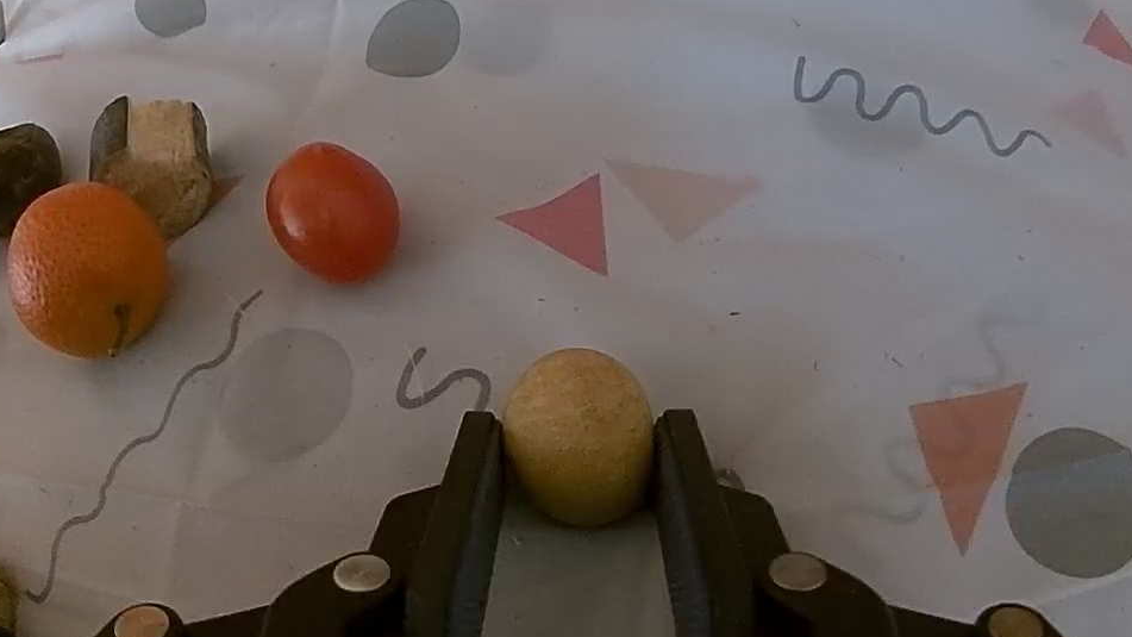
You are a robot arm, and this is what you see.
Suppose the image were accidentally flipped horizontally. Would the orange at (87,269) then show up to the right or left of the small yellow-brown round fruit at (576,419)?
Answer: right
Which way does the orange at (87,269) slide in the picture if it's pulled away from the small yellow-brown round fruit at (576,419), right or left?
Answer: left
